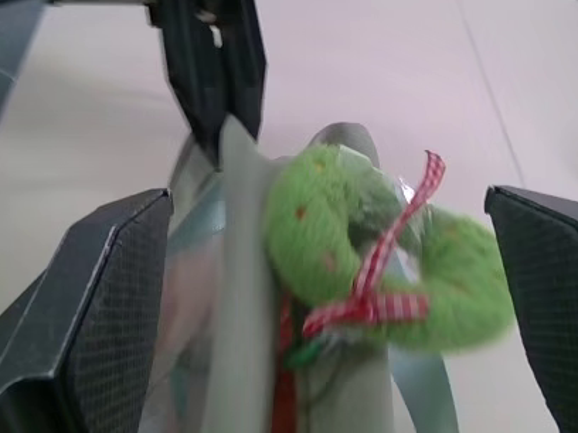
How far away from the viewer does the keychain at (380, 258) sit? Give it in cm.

Measured from the camera, the keychain at (380, 258) is 14.9 cm away.

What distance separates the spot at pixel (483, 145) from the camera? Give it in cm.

In this image, the depth of the spot at pixel (483, 145) is roughly 46.8 cm.

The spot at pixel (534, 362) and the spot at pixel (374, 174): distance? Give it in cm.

The direct distance between the spot at pixel (534, 362) and the spot at pixel (374, 174) works out to 8.9 cm.

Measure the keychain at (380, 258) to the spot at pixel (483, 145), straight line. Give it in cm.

The Euclidean distance from the keychain at (380, 258) to the spot at pixel (483, 145) measures 35.5 cm.

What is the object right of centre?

A fuzzy plush item with a ribbon

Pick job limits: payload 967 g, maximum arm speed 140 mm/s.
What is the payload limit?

The payload limit is 967 g.

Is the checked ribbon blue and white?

No, it's red and white

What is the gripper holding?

Nothing clearly gripped

